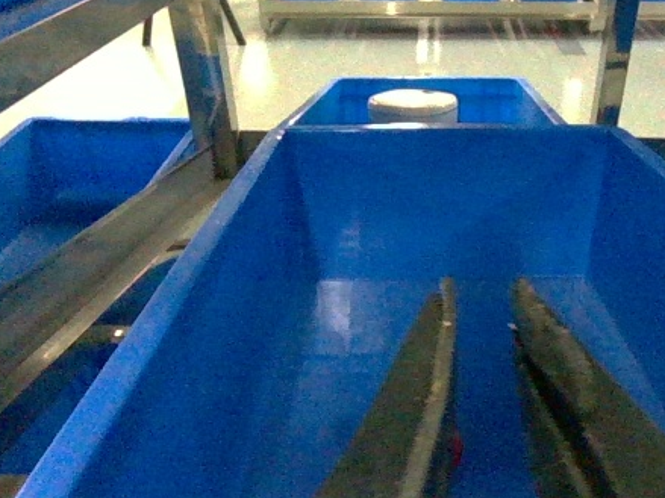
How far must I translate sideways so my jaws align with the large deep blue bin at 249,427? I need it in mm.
Best guess: 128 mm to the left.
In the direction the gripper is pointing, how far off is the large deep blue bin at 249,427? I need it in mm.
Around 200 mm forward.
